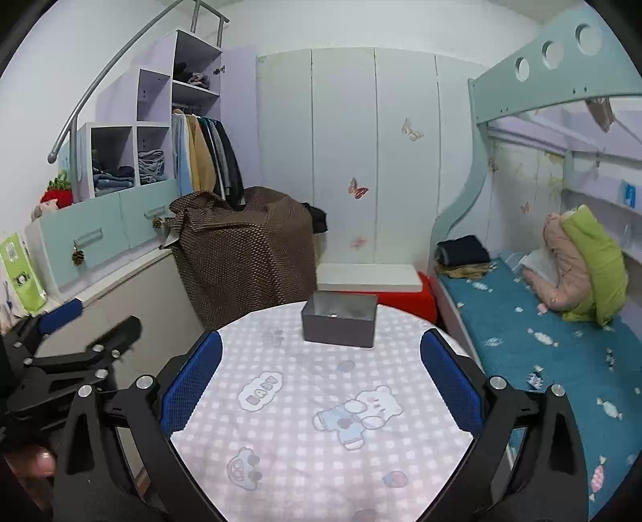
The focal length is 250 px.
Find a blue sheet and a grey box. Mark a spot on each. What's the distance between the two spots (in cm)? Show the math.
Blue sheet: at (511, 339), depth ≈ 74.5 cm
Grey box: at (335, 318), depth ≈ 45.4 cm
Offset in the image plane ≈ 77.5 cm
Depth offset = 74.5 - 45.4 = 29.1 cm
Distance = √(offset in the image plane² + depth offset²) = √(77.5² + 29.1²) = 82.8 cm
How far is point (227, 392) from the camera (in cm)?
36.0
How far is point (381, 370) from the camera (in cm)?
40.1
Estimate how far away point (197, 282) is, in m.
1.03
